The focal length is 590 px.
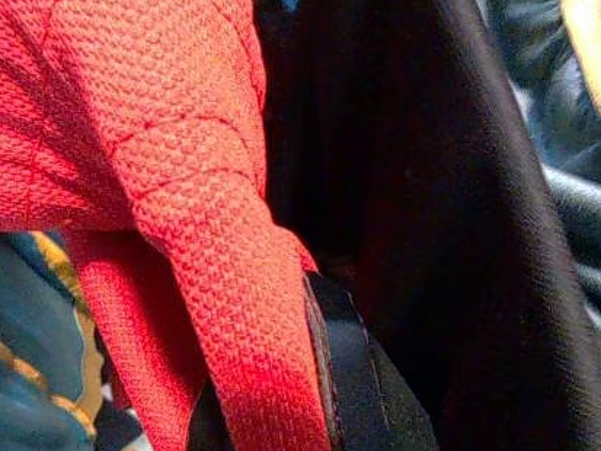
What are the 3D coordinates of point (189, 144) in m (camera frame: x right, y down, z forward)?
(-0.012, -0.009, 0.063)

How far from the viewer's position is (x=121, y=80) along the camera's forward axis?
0.063m

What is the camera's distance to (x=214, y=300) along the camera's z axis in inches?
2.43

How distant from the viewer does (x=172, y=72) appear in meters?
0.064

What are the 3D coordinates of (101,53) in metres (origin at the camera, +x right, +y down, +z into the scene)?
(-0.022, -0.019, 0.063)

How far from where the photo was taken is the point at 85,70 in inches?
2.51

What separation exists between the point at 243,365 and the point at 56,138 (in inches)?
1.63

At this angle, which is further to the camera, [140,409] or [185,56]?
[140,409]

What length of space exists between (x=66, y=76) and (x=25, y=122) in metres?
0.013

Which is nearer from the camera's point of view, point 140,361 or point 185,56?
point 185,56

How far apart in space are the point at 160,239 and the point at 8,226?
0.048 meters

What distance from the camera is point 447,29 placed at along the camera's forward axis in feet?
0.309

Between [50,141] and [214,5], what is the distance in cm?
3.0

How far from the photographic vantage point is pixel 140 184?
62mm

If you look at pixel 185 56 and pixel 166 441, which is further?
pixel 166 441

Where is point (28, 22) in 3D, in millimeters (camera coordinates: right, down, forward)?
(-32, -24, 66)

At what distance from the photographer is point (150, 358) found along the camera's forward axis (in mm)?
100

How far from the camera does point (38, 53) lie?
0.068 meters

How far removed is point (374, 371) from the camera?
7.4 centimetres

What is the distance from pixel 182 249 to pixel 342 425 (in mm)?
26
